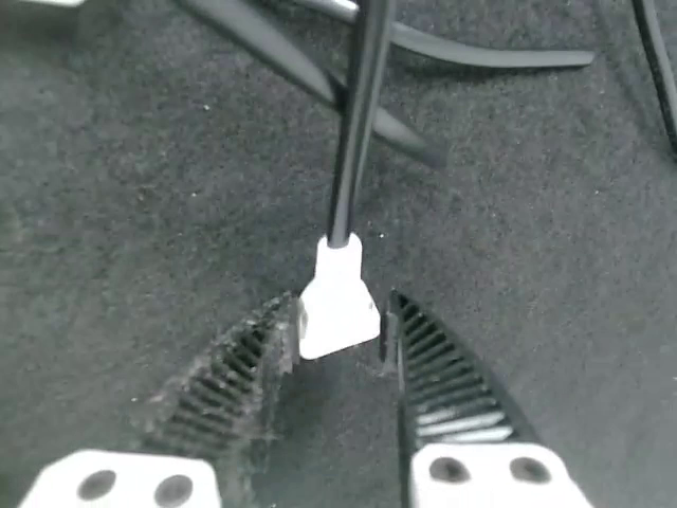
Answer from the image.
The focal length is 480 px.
For pixel (640, 191) and pixel (488, 378), which is farther from the camera? Reply in plain English. Answer: Ranking pixel (640, 191) and pixel (488, 378) by depth, the farther comes out as pixel (640, 191).
How far from pixel (640, 191) is pixel (101, 115)? Round it. Reply in plain English. Answer: The 3D distance between pixel (101, 115) and pixel (640, 191) comes to 0.19 meters.
Farther one, pixel (120, 477) or pixel (205, 28)? Reply in plain English. Answer: Between pixel (120, 477) and pixel (205, 28), the object deeper in the scene is pixel (205, 28).
